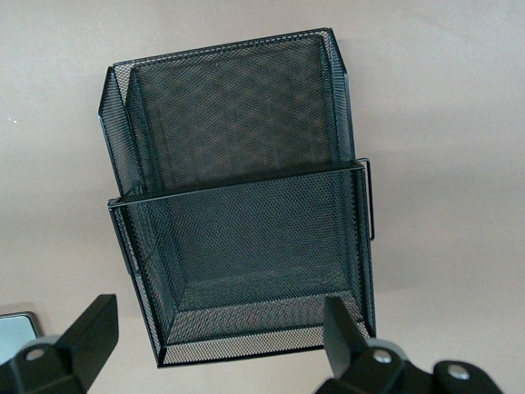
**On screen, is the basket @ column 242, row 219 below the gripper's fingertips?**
Nope

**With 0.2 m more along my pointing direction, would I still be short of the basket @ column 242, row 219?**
Yep

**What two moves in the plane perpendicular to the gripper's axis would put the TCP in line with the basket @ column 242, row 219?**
Right 0.006 m and down 0.037 m

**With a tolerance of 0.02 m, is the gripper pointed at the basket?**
Nope

